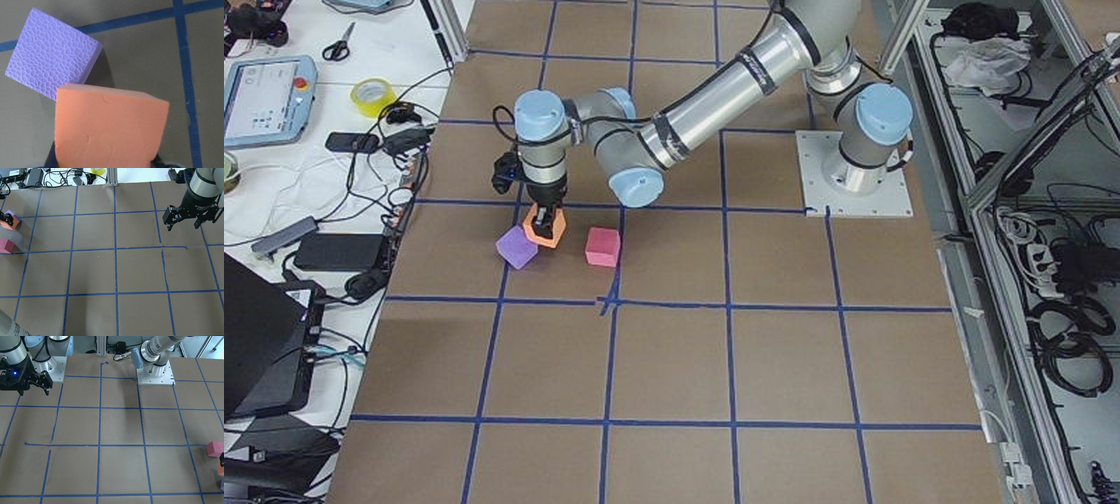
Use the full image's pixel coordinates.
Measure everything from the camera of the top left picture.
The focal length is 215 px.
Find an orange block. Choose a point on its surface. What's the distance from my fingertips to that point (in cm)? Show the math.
Where the fingertips would meet: at (101, 150), depth ≈ 15.9 cm
Orange block: at (109, 145), depth ≈ 12.6 cm
Ahead = object depth − fingertip depth = 12.6 − 15.9 = -3.3 cm
Right of the fingertips ≈ 0.3 cm
Down from the fingertips ≈ -1.1 cm
Distance = √(ahead² + right² + down²) = √((-3.3)² + 0.3² + (-1.1)²) = 3.5 cm
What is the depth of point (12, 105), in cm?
24.8
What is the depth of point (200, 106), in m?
0.229
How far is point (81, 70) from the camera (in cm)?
16.7
